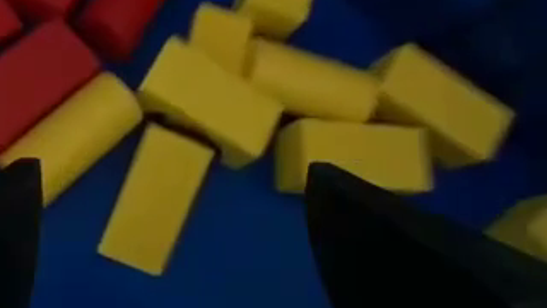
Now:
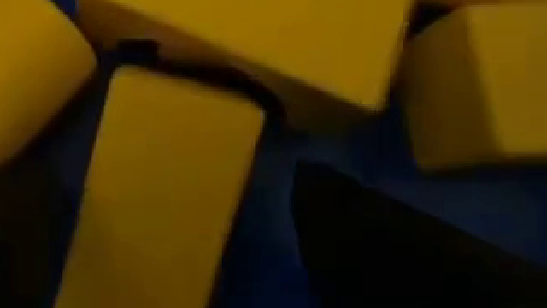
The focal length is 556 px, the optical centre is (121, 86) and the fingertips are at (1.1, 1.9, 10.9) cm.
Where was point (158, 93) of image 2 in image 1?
[166, 137]
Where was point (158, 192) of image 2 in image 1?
[162, 180]
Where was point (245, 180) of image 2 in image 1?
[201, 182]
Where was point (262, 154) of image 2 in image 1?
[210, 172]
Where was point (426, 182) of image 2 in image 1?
[280, 197]
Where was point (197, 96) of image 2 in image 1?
[182, 140]
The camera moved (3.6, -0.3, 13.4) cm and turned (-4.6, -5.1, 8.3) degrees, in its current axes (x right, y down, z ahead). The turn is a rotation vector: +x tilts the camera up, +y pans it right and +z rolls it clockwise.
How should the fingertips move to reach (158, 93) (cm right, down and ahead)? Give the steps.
Match in image 1: (166, 137)
Lens distortion: small
Without the rotation = (166, 137) rotated by (4.6, 5.1, -8.3) degrees = (220, 82)
Disparity in x = 220 - 158 = 62 px
Pixels from centre = 220 - 121 = 99 px
Depth = (focal length * move right - pixels from centre * move ahead) / disparity = (556 * 3.6 - 99 * 13.4) / 62 = (2001.6 - 1326.6) / 62 = 675 / 62 = 10.9 cm
Right of the camera = (x - centre x) * depth / focal length = (158 - 121) * 10.9 / 556 = 0.7 cm
Down from the camera = (y - centre y) * depth / focal length = (93 - 86) * 10.9 / 556 = 0.1 cm
From the fingertips = (right, down, depth) - fingertips = (0.7, 0.1, 10.9) - (1.1, 1.9, 10.9) = (-0.4, -1.8, 0.0) cm
Between the fingers? maybe
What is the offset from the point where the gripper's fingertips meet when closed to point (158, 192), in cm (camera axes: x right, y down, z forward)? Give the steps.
Match in image 1: (162, 180)
Lens distortion: small
Without the rotation = (162, 180) rotated by (4.6, 5.1, -8.3) degrees = (221, 125)
Disparity in y = 125 - 192 = -67 px
Pixels from centre = 125 - 86 = 39 px
Depth = (focal length * move down - pixels from centre * move ahead) / disparity = (556 * (-0.3) - 39 * 13.4) / (-67) = (-166.8 - 522.6) / (-67) = -689.4 / (-67) = 10.3 cm
Right of the camera = (x - centre x) * depth / focal length = (158 - 121) * 10.3 / 556 = 0.7 cm
Down from the camera = (y - centre y) * depth / focal length = (192 - 86) * 10.3 / 556 = 2.0 cm
From the fingertips = (right, down, depth) - fingertips = (0.7, 2.0, 10.3) - (1.1, 1.9, 10.9) = (-0.4, 0.1, -0.6) cm
Between the fingers? yes
